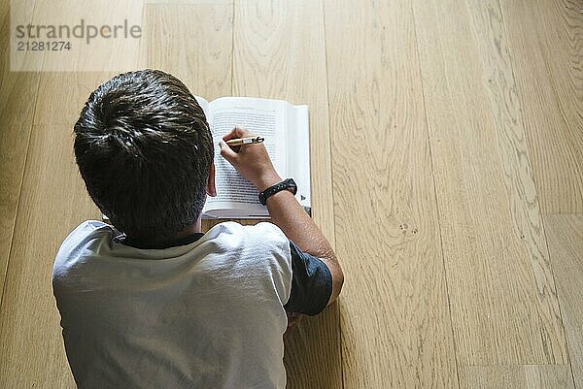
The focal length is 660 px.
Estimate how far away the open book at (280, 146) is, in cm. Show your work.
Edges: (253, 97), (253, 218)
Actual size: about 22.0 cm
Apparent size = 218 - 97 = 121 px
Distance = focal length * actual size / apparent size = 660 * 22.0 / 121 = 120.0 cm
